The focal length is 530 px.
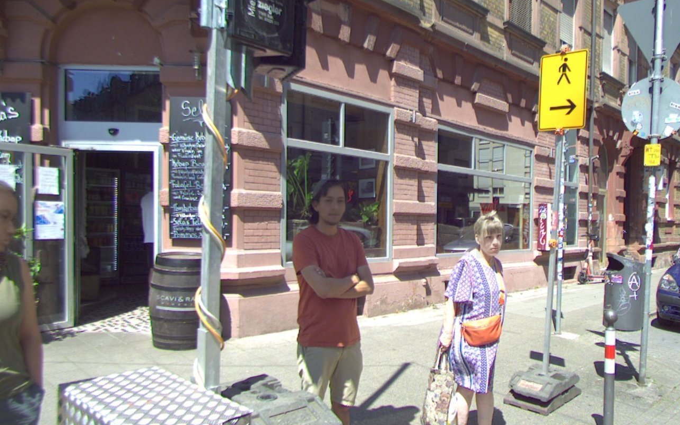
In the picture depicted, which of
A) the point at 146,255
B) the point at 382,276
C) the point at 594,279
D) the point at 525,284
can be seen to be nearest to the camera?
the point at 146,255

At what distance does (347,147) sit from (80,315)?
4.12 m

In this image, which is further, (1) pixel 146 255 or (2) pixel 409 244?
(2) pixel 409 244

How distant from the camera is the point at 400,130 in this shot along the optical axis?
8221mm

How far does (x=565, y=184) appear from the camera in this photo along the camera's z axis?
484 inches

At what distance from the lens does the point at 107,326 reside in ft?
21.7

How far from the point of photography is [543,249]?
36.9ft

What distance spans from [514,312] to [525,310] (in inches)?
15.4

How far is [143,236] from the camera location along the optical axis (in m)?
6.58

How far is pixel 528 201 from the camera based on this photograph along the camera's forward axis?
11.3m

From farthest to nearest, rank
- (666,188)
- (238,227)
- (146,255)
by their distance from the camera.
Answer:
(666,188)
(238,227)
(146,255)

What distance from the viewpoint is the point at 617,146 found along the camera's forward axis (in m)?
14.4

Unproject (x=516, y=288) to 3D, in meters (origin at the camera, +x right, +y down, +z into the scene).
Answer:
(3.62, 1.49, 10.44)

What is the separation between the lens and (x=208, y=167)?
623 centimetres

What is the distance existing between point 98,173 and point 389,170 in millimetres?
5193

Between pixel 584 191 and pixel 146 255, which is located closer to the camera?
pixel 146 255

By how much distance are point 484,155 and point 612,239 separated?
443 cm

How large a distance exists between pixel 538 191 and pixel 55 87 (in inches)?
357

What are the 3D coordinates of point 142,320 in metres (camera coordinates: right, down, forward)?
(-1.99, 1.06, 5.54)

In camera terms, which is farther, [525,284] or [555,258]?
[555,258]

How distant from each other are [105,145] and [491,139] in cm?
742

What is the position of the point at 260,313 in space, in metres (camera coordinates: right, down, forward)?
(-0.94, 1.17, 6.42)

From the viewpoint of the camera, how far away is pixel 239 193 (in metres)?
6.34
